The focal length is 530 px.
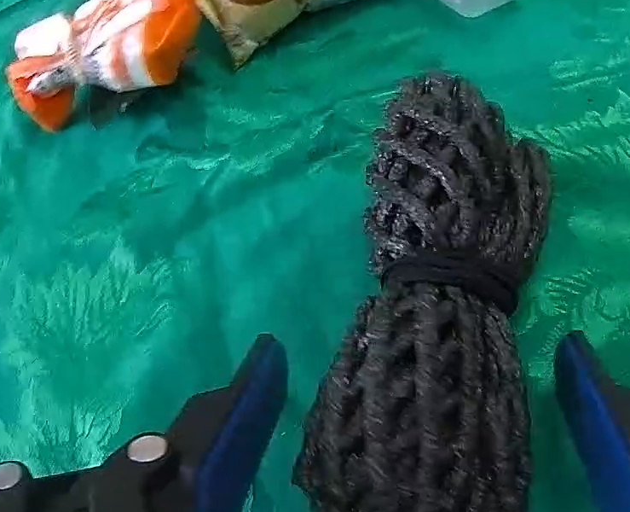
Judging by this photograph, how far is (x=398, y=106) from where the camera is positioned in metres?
0.128

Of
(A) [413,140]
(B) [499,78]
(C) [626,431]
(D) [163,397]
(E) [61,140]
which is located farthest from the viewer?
(E) [61,140]

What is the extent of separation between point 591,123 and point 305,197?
104 millimetres

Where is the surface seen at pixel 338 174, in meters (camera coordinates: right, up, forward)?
(0.007, 0.027, 0.171)

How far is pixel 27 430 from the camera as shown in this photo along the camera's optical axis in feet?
0.486

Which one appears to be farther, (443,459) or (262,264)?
(262,264)

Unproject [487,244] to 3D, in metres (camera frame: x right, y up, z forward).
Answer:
(0.038, 0.002, 0.112)

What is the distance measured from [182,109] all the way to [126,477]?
0.162 meters

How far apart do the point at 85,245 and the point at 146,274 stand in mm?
32

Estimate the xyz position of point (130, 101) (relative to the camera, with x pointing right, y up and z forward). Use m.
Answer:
(-0.078, 0.061, 0.200)

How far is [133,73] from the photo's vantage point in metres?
0.174

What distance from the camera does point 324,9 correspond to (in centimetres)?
22.0

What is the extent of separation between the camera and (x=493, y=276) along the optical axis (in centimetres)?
10.8

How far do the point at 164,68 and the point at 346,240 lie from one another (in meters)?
0.090

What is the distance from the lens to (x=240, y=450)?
90mm

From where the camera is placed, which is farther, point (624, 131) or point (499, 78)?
point (499, 78)

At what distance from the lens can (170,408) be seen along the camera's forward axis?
0.469ft

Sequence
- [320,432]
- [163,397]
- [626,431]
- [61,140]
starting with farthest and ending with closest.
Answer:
[61,140]
[163,397]
[320,432]
[626,431]

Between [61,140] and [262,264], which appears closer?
[262,264]

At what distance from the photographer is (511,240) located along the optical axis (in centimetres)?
11.4

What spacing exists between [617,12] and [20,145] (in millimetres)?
287

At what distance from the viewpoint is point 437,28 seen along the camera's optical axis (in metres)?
0.201

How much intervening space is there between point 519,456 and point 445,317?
3.2 centimetres
